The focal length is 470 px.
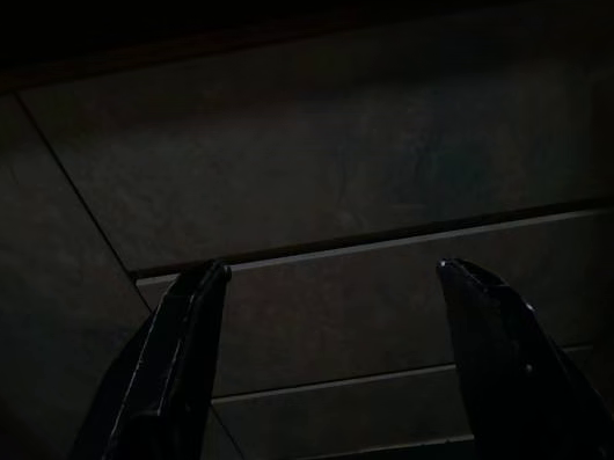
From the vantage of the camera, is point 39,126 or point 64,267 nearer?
point 39,126

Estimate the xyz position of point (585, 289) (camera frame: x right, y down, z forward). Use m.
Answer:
(0.287, 0.061, 0.487)

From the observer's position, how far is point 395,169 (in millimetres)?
339

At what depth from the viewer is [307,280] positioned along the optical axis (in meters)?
0.422

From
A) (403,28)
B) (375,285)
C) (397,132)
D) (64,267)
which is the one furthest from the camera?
(375,285)

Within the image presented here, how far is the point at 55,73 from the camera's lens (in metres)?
0.256

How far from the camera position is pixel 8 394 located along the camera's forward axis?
0.498 metres

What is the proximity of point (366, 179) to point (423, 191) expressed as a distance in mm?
49

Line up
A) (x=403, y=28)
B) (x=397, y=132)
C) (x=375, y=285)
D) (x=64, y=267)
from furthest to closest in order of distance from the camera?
(x=375, y=285) → (x=64, y=267) → (x=397, y=132) → (x=403, y=28)

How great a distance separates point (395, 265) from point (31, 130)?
298mm

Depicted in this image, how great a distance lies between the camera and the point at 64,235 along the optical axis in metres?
0.348

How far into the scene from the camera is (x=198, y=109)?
28.5cm

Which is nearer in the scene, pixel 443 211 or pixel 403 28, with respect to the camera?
pixel 403 28

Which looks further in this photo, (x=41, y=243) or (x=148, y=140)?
(x=41, y=243)

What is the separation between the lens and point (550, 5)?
0.263 meters

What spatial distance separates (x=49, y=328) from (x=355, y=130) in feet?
1.082

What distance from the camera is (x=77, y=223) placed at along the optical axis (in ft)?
1.116

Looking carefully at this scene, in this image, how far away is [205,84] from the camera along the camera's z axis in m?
0.273

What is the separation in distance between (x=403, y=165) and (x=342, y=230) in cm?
7.5

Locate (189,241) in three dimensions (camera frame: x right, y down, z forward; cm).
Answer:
(-9.2, 0.9, 36.8)

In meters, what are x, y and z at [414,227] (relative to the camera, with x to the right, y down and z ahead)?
(0.088, -0.002, 0.388)

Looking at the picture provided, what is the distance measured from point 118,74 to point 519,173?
287 mm

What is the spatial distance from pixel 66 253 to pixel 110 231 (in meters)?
0.044
